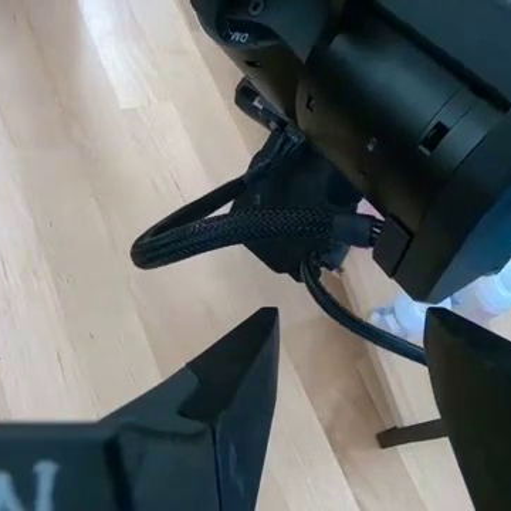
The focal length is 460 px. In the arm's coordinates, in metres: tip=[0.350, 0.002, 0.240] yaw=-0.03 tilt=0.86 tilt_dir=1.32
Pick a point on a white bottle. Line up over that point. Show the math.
White bottle: pixel (498, 291)
Where the gripper would land: (234, 435)
Gap right in the picture ≈ 0.163 m
Gap up in the picture ≈ 0.085 m
Picture right, in the arm's axes = (cos(yaw), sin(yaw)) = (cos(-0.03), sin(-0.03)) = (1.000, -0.030)
Picture up, in the arm's axes = (-sin(yaw), cos(yaw)) = (0.030, 1.000)
Move = gap right · picture right + gap up · picture up = 0.163 · (1.000, -0.030) + 0.085 · (0.030, 1.000) = (0.166, 0.080) m
New position = tip + move = (0.350, 0.002) + (0.166, 0.080) = (0.516, 0.082) m
Distance to move = √(0.166² + 0.080²) = 0.184 m
Already lined up (within 0.02 m)? 0.184 ≥ 0.02, so no
